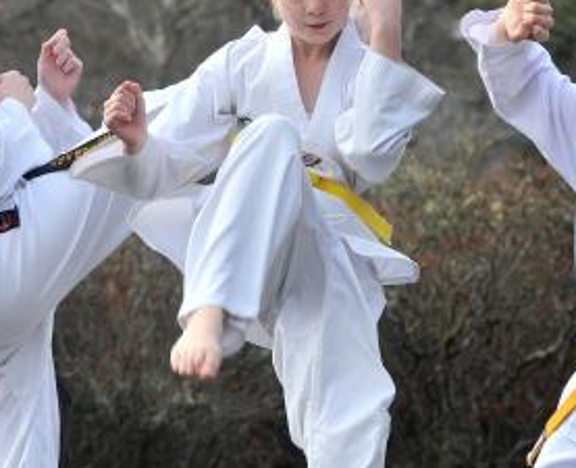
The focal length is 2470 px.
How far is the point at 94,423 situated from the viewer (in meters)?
11.2

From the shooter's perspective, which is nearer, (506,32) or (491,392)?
(506,32)

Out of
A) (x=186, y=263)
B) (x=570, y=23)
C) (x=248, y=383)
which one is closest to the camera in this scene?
(x=186, y=263)

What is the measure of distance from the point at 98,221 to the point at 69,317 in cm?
473

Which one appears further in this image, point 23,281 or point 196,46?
point 196,46

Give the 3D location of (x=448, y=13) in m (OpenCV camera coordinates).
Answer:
(1.79, -2.47, 27.73)

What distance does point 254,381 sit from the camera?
37.5ft

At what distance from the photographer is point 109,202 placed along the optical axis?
6.77 meters

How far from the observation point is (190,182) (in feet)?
21.6

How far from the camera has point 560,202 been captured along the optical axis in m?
12.0

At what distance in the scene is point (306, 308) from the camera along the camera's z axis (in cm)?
646

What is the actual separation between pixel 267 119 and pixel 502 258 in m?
5.69

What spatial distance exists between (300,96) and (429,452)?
5.35 m

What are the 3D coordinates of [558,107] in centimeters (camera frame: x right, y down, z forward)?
(73, -34, 663)

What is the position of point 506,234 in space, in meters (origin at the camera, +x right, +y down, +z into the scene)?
(1.05, 0.00, 11.89)

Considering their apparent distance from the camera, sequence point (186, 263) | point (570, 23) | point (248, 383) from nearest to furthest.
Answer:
point (186, 263)
point (248, 383)
point (570, 23)

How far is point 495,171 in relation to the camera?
13.1m

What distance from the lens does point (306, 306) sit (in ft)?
21.2

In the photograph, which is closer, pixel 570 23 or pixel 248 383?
pixel 248 383

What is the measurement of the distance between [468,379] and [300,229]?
5.42 metres

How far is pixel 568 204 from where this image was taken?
39.5 feet

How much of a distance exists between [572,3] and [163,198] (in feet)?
68.9

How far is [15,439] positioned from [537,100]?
1.68 m
